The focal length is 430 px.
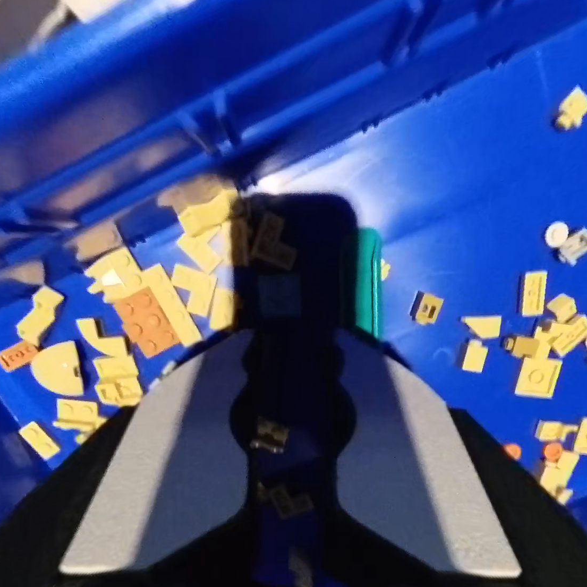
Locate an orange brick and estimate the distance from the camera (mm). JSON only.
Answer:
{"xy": [149, 324], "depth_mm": 164}

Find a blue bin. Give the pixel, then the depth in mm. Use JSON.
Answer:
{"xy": [281, 53], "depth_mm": 87}

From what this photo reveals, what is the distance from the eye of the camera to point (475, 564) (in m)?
0.057

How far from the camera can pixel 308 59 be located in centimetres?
9.2

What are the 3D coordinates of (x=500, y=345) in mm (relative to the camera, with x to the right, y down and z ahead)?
(85, 23, 174)

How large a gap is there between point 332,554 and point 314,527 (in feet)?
0.434

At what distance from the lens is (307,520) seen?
183 mm

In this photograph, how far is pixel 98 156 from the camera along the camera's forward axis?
90mm

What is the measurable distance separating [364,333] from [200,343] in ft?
0.214

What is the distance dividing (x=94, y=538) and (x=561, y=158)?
18.5 cm

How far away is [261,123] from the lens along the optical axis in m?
0.114

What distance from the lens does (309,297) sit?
0.557 feet

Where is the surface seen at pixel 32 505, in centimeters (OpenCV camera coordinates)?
(-4.4, 3.6, 6.6)

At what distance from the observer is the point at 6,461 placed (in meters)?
0.161

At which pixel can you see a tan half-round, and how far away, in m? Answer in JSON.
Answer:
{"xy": [58, 368], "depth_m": 0.165}

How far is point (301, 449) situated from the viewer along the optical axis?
0.585 ft
